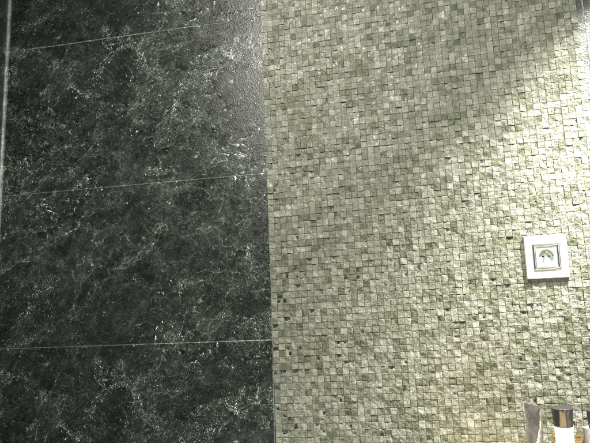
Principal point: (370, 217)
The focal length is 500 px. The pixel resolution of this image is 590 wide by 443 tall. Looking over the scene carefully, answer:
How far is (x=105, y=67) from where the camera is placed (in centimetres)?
185

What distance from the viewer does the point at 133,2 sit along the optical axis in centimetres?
187

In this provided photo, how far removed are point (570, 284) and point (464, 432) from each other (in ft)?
1.76

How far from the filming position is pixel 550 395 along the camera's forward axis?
146 centimetres

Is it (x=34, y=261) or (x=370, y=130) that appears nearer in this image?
(x=370, y=130)

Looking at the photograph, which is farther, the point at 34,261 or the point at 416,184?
the point at 34,261

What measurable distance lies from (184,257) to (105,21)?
3.13ft

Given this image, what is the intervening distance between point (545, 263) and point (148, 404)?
1.35 metres

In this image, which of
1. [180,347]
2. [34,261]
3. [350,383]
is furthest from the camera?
[34,261]

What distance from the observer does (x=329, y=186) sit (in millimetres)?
1648

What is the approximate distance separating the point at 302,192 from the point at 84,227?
31.8 inches

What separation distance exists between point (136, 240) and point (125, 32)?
0.78 m

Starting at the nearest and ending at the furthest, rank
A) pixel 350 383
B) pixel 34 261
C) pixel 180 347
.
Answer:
pixel 350 383, pixel 180 347, pixel 34 261

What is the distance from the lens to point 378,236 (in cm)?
160

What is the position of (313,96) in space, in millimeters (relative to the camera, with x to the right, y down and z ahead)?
(-193, -411, 1701)

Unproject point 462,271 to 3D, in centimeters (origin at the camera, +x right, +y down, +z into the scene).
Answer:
(28, 16, 154)

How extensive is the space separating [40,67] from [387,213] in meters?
1.44

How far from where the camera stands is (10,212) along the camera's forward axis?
184 centimetres

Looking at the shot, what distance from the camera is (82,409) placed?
1698 millimetres

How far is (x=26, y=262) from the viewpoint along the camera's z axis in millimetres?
1805

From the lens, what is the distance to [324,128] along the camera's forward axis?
1.68 m

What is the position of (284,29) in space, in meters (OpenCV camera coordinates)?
(-0.30, -0.65, 1.75)
